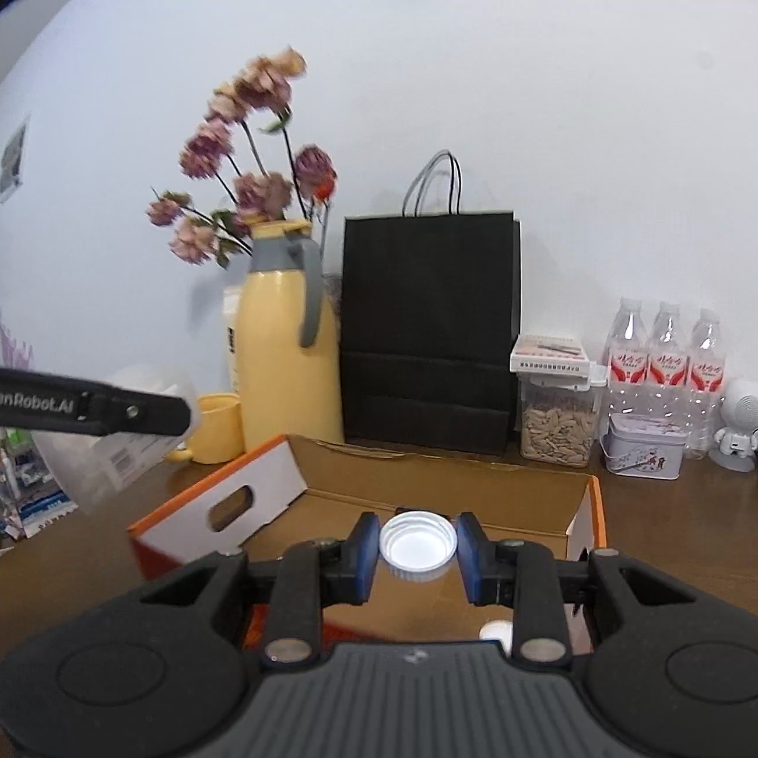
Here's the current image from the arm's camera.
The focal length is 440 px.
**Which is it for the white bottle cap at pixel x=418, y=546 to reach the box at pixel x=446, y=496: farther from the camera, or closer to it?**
Farther

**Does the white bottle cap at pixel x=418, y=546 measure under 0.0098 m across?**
No

